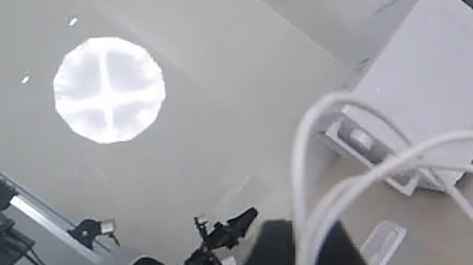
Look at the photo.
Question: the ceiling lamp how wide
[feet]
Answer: 1.1

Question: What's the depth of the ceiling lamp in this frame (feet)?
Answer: 7.2

